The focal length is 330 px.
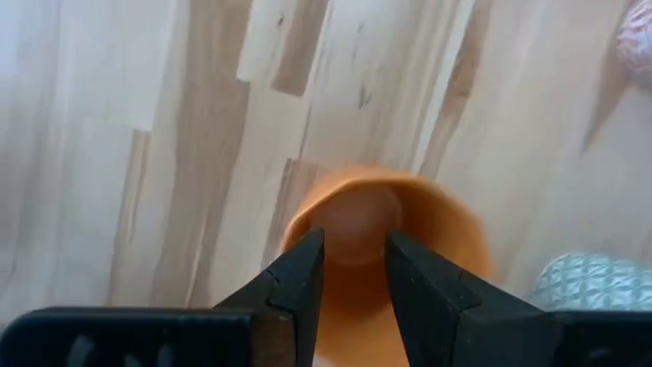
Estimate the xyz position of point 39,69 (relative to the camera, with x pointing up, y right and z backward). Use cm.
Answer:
(7.2, -17.8, -20.1)

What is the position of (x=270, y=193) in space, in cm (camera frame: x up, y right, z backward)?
(-0.5, -3.9, -22.0)

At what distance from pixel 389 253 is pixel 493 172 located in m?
0.16

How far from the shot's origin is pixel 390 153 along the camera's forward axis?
0.718 ft

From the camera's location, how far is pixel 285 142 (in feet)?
0.70

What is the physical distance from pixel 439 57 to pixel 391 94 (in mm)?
38

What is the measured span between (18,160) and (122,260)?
90 millimetres

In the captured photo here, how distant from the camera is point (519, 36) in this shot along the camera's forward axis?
20.8 centimetres

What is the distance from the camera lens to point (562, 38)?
20.9 centimetres

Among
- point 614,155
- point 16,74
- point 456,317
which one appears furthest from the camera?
point 614,155

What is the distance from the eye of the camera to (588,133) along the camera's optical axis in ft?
0.72

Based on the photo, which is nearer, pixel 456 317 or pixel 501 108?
pixel 456 317

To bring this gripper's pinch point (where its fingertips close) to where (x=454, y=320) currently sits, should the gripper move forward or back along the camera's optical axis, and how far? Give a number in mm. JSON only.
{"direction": "back", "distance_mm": 48}

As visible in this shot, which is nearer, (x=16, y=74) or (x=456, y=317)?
(x=456, y=317)

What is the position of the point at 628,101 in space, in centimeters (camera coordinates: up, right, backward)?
(5.6, 20.0, -21.8)

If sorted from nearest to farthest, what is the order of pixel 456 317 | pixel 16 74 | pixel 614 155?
1. pixel 456 317
2. pixel 16 74
3. pixel 614 155

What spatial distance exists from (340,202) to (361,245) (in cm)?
3.3

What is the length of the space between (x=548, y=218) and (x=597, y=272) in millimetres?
45

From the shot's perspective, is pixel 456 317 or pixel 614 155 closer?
pixel 456 317

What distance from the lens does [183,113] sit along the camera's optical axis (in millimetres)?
209

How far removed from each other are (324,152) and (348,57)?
0.06 metres

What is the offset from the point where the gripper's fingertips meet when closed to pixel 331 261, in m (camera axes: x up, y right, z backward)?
(-0.032, -0.008, -0.116)

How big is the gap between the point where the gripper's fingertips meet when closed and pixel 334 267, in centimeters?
11.8

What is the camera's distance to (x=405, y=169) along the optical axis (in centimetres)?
22.2

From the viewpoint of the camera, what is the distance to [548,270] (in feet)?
0.76

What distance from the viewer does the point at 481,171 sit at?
0.731 ft

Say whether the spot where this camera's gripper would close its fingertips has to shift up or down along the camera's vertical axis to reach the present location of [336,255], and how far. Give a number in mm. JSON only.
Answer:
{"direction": "down", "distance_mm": 28}
